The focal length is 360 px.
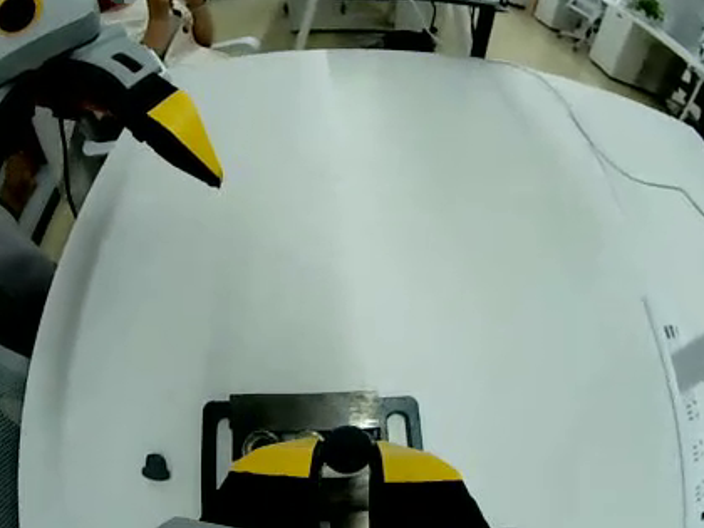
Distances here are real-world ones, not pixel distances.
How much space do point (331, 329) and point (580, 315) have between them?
0.206m

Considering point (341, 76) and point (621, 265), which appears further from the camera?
point (341, 76)

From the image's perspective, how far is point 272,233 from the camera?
0.280 m

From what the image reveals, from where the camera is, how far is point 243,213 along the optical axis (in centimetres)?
29.1

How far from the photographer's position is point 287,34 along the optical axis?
2.201m

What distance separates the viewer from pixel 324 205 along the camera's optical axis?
0.981ft

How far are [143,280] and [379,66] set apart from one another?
41.0cm

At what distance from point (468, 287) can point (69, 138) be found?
850 millimetres

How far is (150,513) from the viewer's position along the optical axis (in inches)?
6.23

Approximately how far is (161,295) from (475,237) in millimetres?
257

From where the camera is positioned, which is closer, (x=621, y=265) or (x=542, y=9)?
(x=621, y=265)

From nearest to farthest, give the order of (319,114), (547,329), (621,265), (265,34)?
(547,329)
(621,265)
(319,114)
(265,34)

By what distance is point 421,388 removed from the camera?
0.219m

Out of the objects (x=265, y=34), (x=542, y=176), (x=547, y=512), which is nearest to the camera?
(x=547, y=512)

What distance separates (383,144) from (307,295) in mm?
183

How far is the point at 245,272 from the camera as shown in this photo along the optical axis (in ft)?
0.852

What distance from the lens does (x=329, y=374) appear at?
222 mm

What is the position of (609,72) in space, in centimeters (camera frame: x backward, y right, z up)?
(-233.5, 243.4, 180.4)

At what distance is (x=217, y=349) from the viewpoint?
226 mm

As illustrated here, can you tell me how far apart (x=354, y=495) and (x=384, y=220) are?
0.210 metres

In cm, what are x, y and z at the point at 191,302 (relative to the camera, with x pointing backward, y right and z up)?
(-24.4, -11.8, -2.8)

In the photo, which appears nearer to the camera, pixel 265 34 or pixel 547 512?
pixel 547 512

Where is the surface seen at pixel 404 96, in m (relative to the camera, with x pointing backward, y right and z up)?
(-0.404, 0.067, 0.208)
